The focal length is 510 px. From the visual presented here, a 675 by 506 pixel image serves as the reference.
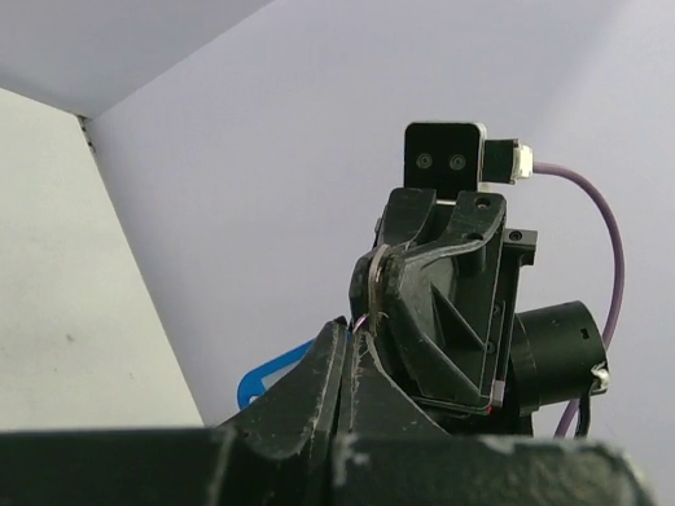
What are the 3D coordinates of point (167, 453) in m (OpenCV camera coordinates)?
(-0.011, 0.013, 0.033)

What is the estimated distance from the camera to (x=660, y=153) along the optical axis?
676 millimetres

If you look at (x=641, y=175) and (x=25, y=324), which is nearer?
(x=25, y=324)

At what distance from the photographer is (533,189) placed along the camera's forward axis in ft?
2.37

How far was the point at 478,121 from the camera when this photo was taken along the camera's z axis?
749 millimetres

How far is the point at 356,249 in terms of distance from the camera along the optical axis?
2.601 ft

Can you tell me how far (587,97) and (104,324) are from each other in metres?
0.74

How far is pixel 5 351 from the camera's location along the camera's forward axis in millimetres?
564

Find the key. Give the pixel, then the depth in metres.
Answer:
[375,281], 0.147 metres

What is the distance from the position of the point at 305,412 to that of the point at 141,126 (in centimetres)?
92.7

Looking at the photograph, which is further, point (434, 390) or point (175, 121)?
point (175, 121)

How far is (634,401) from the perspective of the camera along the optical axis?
2.193ft

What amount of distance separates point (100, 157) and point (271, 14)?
0.38 metres

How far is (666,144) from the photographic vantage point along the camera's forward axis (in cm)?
67.5

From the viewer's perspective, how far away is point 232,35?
2.850 feet

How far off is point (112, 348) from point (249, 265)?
0.791 feet

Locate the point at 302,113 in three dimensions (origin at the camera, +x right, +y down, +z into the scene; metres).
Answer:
(-0.055, -0.222, 0.828)

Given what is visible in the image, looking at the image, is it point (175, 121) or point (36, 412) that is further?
point (175, 121)
